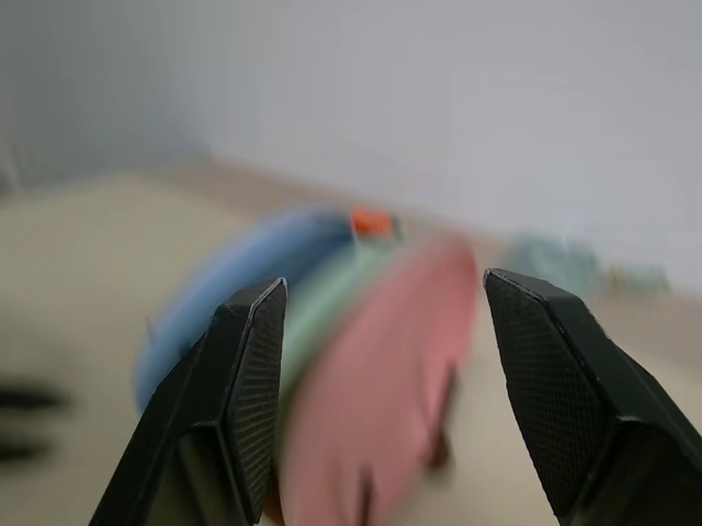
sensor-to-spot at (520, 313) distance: 8.2 cm.
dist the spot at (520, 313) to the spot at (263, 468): 5.5 cm.
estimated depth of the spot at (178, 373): 6.7 cm.
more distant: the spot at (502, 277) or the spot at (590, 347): The spot at (502, 277).
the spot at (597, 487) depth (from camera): 6.2 cm.
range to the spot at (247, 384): 6.7 cm.
